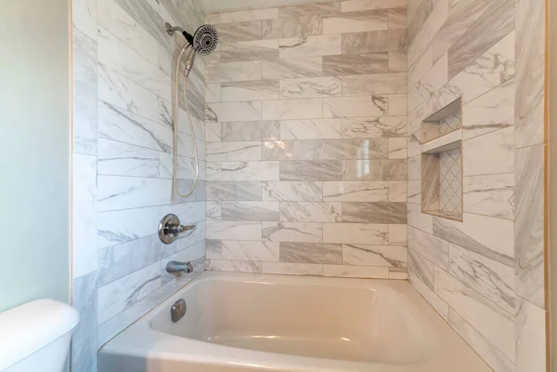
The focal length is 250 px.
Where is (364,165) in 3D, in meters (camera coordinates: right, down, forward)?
(0.57, -0.14, 1.63)

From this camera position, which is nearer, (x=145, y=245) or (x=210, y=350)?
(x=210, y=350)

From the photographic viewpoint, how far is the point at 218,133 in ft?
5.88

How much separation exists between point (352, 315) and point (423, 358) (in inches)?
24.6

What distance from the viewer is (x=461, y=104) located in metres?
0.97

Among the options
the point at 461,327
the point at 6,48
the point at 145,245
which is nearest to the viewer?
the point at 6,48

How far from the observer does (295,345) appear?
1533 millimetres

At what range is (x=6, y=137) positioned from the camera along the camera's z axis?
2.04ft

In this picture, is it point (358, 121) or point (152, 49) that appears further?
point (358, 121)

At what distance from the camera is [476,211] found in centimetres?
87

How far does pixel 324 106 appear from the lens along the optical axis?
167cm

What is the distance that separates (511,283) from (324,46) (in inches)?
62.4

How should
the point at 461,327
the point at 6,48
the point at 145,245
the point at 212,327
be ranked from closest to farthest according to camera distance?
the point at 6,48 → the point at 461,327 → the point at 145,245 → the point at 212,327

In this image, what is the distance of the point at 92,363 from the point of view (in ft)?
2.89

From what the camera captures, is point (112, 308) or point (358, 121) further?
point (358, 121)

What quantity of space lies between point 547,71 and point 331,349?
158 cm

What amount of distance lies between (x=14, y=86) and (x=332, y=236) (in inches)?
62.1

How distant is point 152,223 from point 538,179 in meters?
1.43

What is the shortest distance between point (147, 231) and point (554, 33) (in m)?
1.52

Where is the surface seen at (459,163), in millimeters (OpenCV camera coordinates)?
(856, -108, 1177)

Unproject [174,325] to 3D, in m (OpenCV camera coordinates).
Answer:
(-0.54, 0.72, 1.28)

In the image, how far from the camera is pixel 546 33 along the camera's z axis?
582 millimetres

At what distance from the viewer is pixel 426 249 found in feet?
4.25
